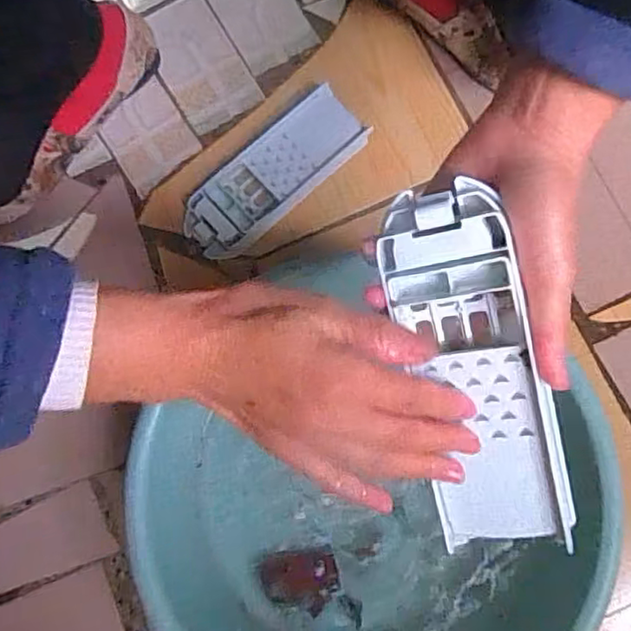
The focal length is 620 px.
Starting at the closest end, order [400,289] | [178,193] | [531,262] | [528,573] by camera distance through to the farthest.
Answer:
[531,262] → [400,289] → [528,573] → [178,193]

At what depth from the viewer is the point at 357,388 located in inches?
10.90

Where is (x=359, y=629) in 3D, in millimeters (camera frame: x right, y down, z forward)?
(34, 243, 478)

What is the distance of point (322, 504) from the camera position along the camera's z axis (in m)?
0.52

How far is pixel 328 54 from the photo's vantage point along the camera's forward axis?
0.61 meters

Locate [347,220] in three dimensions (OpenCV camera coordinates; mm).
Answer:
(30, -90, 589)

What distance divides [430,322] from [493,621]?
274 millimetres

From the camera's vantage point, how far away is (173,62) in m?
0.61

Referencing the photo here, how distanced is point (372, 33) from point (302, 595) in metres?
0.52

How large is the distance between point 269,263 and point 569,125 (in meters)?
0.34

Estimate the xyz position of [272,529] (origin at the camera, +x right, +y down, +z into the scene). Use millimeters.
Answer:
(-36, 177, 512)

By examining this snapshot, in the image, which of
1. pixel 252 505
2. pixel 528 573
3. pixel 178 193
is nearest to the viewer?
pixel 528 573

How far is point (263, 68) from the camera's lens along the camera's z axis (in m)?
0.61

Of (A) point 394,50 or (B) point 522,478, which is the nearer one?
(B) point 522,478

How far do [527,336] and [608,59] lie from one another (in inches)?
4.85

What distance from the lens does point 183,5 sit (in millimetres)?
618

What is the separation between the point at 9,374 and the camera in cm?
25.0

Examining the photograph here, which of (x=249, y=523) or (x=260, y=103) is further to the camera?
(x=260, y=103)

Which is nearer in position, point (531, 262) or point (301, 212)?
point (531, 262)

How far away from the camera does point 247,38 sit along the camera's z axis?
61.7 cm

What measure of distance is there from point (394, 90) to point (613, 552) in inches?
17.32

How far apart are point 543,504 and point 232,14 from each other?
1.764ft

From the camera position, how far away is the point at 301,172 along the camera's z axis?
0.57 metres
